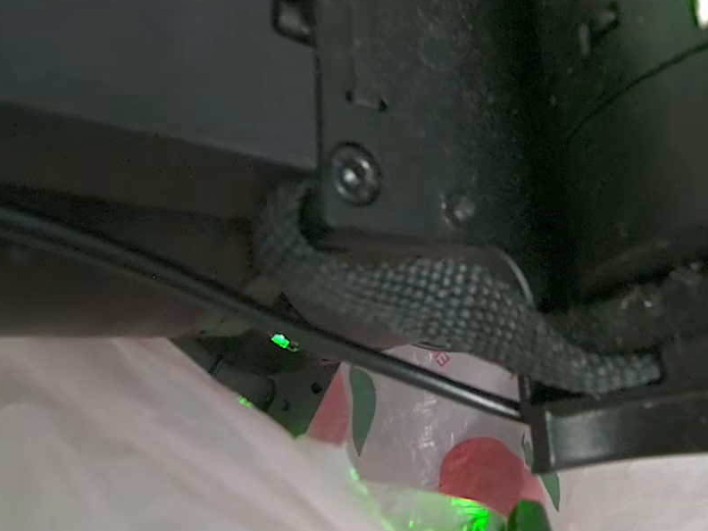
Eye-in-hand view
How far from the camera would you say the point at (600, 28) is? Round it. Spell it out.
Seven centimetres
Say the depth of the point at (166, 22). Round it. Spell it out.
Seven centimetres
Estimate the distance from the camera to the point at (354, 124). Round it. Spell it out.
Eight centimetres
